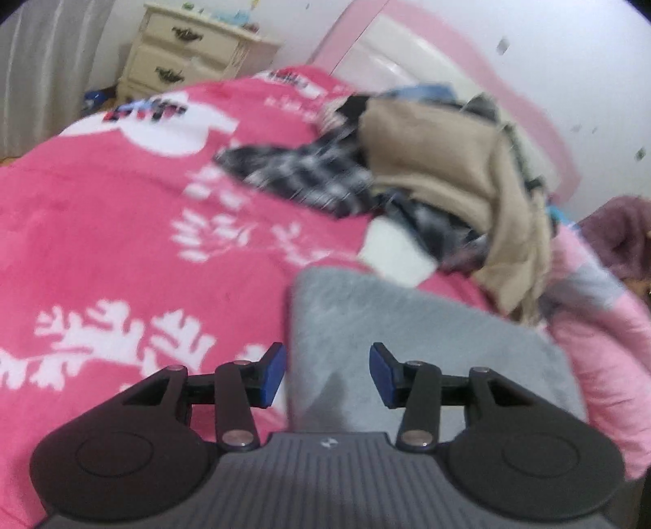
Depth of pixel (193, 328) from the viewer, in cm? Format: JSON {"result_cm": 17.0}
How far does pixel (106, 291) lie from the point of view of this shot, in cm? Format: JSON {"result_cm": 14.7}
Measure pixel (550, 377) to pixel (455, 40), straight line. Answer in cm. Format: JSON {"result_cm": 135.9}
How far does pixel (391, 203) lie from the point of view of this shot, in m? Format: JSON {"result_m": 0.406}
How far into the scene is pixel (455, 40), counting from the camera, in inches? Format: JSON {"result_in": 37.1}
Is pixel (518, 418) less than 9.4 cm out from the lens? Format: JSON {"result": true}
